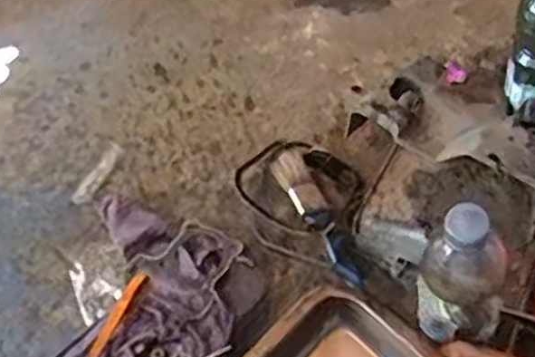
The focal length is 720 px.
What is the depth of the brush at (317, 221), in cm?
77.8
